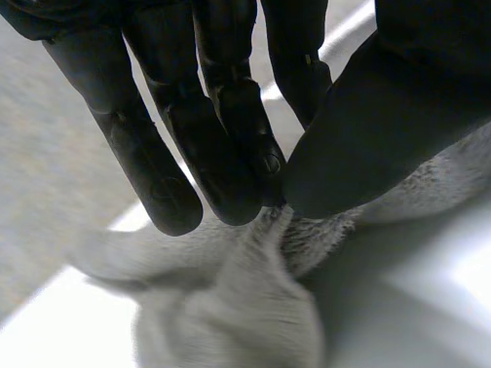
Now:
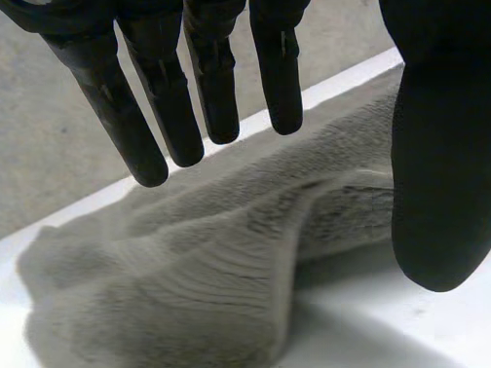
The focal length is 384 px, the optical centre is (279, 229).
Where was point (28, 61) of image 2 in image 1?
[61, 92]
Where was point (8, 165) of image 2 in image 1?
[69, 188]
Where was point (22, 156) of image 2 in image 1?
[78, 177]
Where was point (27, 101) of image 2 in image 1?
[70, 128]
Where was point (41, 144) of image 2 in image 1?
[90, 163]
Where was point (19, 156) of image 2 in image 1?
[76, 178]
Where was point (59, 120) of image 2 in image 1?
[100, 137]
